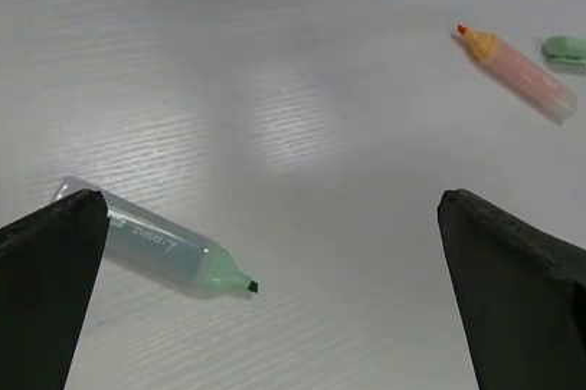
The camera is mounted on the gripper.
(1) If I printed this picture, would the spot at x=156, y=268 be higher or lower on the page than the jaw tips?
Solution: Lower.
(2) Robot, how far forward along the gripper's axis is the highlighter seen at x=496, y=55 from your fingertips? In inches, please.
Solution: ~8.1 in.
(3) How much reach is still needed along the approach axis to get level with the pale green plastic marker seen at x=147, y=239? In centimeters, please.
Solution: ~4.3 cm.
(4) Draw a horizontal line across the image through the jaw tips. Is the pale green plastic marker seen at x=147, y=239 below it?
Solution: Yes.
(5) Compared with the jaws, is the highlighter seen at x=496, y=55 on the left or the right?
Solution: Right.
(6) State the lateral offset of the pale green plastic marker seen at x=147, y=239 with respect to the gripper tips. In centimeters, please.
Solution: 5.9 cm left.
